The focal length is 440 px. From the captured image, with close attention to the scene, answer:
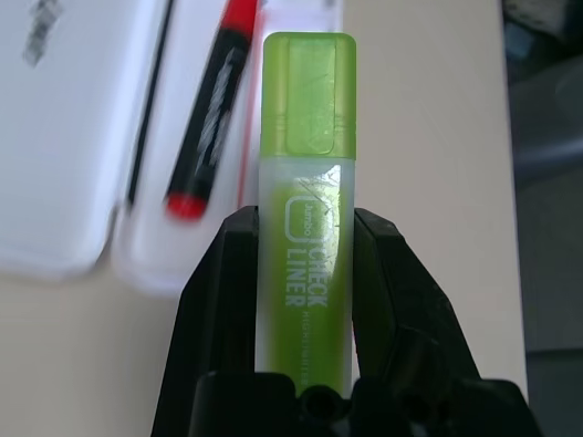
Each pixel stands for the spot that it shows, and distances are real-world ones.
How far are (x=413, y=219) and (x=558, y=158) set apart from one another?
0.253m

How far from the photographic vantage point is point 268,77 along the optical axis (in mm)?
112

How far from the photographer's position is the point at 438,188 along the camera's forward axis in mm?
195

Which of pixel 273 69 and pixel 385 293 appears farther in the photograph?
pixel 273 69

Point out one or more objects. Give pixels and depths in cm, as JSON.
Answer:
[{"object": "lime-green highlighter", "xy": [306, 206], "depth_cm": 10.8}]

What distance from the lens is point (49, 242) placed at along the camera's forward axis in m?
0.157

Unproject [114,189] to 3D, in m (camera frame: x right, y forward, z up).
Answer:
(-0.075, 0.183, 0.012)

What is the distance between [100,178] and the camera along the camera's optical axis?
180mm

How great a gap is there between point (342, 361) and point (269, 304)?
0.073 ft

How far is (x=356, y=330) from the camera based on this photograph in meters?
0.106

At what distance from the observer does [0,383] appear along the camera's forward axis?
0.172 m

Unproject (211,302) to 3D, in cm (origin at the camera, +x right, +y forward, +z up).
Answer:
(-1.5, 8.3, -1.6)

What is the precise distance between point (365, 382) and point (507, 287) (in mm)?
140

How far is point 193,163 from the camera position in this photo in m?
0.184

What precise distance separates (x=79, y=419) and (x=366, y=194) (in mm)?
149

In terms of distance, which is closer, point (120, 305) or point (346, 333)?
point (346, 333)

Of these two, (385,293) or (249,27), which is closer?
(385,293)

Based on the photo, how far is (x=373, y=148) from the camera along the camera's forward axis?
0.663 feet
